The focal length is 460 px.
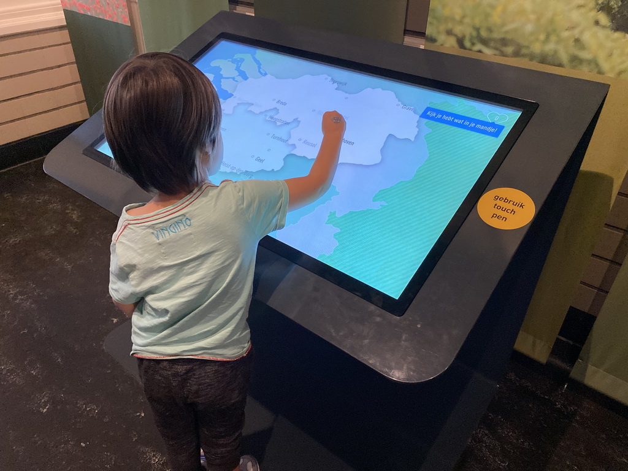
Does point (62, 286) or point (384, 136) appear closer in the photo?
point (384, 136)

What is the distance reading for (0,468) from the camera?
1.33 m

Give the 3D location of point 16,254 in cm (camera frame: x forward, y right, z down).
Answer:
(217, -141, 9)

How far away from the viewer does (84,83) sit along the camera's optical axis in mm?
2887

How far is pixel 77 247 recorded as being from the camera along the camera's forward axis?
2213mm

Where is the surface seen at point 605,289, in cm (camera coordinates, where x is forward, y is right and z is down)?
(155, 99, 18)

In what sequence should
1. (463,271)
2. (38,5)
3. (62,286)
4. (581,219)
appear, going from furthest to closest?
1. (38,5)
2. (62,286)
3. (581,219)
4. (463,271)

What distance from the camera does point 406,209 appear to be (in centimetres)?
94

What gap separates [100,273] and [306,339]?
1.11 m

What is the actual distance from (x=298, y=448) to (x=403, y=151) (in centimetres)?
89

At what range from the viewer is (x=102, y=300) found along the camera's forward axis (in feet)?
6.28

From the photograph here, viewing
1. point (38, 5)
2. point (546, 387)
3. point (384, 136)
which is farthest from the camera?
point (38, 5)

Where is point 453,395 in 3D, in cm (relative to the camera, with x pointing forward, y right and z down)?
(133, 41, 47)

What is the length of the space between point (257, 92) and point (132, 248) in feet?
1.94

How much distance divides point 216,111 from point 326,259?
36 cm

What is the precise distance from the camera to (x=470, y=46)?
124 cm

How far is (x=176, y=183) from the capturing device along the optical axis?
2.71 ft

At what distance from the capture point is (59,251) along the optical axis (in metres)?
2.18

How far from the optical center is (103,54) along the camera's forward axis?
2.57 meters

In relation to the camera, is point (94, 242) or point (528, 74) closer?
point (528, 74)

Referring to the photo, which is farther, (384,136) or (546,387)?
(546,387)

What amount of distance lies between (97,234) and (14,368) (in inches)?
32.6

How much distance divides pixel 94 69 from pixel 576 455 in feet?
9.75
